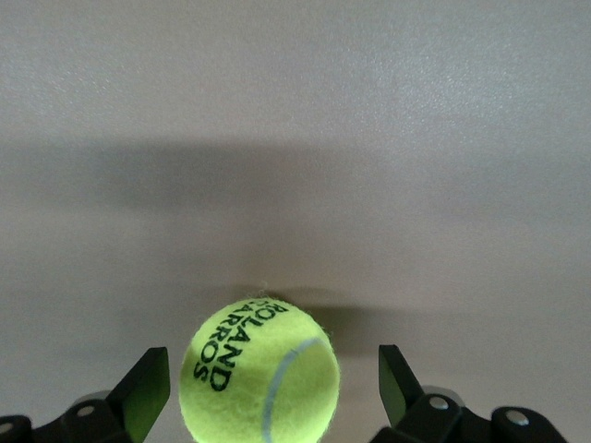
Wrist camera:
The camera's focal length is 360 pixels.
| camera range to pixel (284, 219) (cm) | 17.0 |
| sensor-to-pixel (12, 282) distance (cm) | 18.2 |
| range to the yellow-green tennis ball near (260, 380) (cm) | 11.5 |
